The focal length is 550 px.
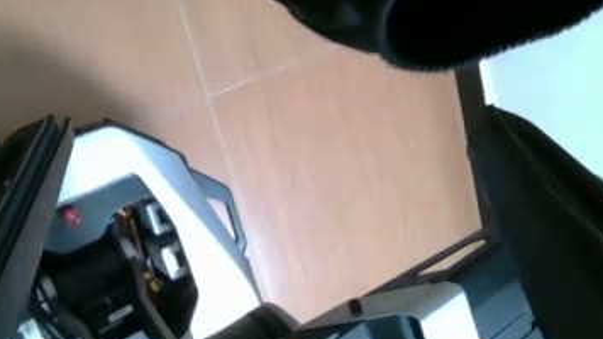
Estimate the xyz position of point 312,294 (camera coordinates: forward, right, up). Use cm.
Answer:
(153.5, 2.5, -33.7)

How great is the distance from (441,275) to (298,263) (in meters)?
1.062

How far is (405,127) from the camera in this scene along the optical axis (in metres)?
1.671

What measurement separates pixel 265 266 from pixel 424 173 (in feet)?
1.987

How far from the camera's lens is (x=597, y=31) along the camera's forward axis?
1.450m

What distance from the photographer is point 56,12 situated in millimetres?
1056

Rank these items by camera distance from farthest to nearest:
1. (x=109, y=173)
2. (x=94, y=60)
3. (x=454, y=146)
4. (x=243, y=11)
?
1. (x=454, y=146)
2. (x=243, y=11)
3. (x=94, y=60)
4. (x=109, y=173)

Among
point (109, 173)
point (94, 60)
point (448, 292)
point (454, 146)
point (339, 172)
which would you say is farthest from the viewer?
point (454, 146)

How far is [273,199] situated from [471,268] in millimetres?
985

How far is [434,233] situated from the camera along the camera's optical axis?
1800 millimetres

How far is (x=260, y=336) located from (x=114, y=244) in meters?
0.562

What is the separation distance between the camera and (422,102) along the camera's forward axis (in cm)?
170.2

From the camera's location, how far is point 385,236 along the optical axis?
167.7cm

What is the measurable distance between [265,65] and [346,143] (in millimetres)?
334

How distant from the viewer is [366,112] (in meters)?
1.576

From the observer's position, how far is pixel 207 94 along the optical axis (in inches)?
50.38

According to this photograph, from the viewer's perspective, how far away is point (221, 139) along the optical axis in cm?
131.5

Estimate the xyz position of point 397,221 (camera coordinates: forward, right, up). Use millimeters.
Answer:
(1698, 277, -151)

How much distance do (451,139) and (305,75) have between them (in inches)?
23.50

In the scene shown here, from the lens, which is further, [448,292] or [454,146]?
[454,146]

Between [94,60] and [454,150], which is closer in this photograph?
[94,60]

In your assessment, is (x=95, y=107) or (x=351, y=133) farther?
(x=351, y=133)

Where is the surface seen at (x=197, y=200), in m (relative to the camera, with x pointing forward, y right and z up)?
(1.003, -0.192, -0.056)
